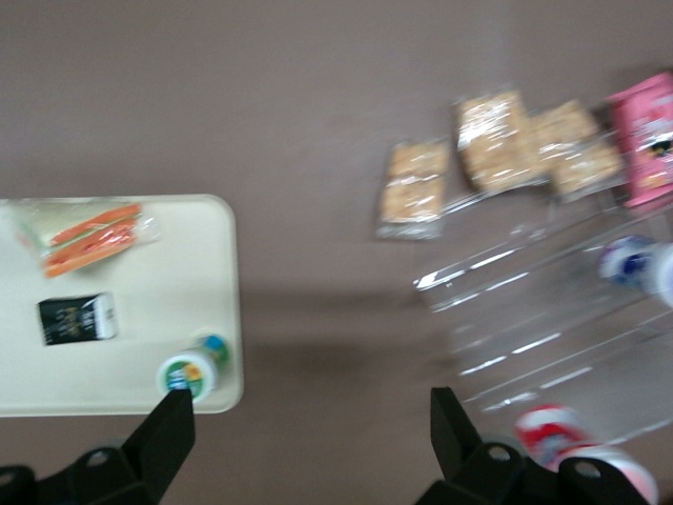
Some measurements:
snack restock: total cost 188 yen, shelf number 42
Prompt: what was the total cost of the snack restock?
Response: the snack restock cost 188 yen in total.

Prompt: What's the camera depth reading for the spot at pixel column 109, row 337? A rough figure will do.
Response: About 19 inches.

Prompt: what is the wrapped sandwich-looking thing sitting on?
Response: a white tray

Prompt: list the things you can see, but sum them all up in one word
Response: groceries

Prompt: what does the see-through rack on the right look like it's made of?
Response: clear plastic

